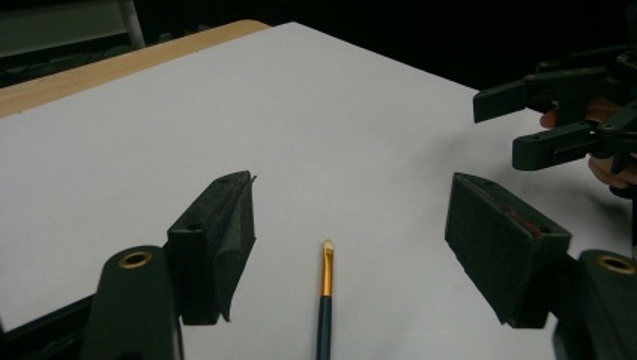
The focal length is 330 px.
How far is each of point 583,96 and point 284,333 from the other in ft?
0.852

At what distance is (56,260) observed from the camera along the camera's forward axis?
0.655 feet

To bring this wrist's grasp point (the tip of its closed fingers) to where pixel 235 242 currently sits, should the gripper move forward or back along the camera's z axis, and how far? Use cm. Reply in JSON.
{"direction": "back", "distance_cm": 3.0}

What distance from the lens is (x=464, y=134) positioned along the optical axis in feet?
1.144

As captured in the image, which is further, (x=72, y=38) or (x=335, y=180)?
(x=72, y=38)

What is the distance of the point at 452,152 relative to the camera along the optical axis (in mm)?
323

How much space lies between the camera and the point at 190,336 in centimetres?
17.6

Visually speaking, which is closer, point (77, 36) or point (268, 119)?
point (268, 119)

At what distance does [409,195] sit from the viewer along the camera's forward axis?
27.3 centimetres

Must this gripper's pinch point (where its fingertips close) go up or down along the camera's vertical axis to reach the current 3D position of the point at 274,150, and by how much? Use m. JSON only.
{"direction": "up", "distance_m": 0.033}

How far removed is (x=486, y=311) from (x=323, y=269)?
107 mm

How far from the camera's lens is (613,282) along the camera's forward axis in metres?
0.059

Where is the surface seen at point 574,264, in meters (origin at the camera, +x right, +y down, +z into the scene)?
(0.053, 0.018, 0.067)

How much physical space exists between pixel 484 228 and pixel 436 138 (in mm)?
273

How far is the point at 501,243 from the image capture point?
7.6 centimetres

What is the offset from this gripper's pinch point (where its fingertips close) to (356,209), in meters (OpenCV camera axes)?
(0.020, 0.017, 0.144)

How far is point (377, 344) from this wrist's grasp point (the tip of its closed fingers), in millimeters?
115

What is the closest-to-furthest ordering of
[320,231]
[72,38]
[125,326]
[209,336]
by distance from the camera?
[125,326], [209,336], [320,231], [72,38]

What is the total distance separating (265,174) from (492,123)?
0.880 feet

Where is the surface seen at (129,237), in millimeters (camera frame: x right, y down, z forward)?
(-125, 39, 217)

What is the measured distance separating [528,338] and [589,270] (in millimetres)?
174

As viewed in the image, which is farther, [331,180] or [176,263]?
[331,180]

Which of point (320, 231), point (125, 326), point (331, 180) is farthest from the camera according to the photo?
point (331, 180)

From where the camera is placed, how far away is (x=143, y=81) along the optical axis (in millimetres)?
361

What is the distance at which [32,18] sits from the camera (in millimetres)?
1225

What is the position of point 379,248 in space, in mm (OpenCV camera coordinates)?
(44, 49, 232)

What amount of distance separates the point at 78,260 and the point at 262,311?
12.0 centimetres
